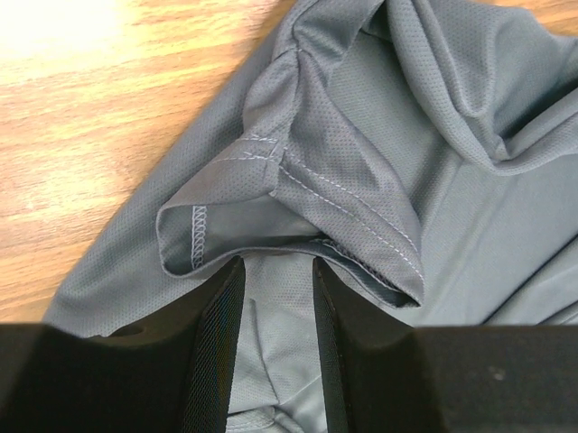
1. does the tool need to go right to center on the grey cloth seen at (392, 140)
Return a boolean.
True
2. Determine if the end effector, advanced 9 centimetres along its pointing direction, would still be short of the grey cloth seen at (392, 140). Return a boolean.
False
